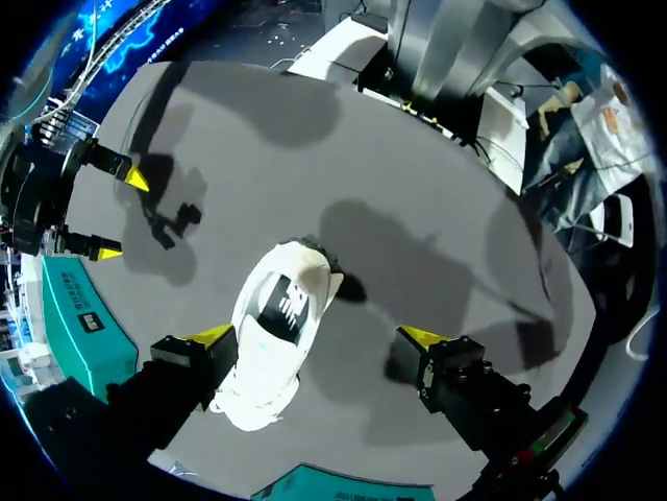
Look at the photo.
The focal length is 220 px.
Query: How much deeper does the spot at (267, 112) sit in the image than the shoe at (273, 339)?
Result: 10.4 cm
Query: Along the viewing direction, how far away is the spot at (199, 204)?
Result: 29.5 cm
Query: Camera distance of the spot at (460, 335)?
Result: 26.5 cm
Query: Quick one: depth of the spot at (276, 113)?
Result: 29.3 cm
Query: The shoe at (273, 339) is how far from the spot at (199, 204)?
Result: 23.6 cm
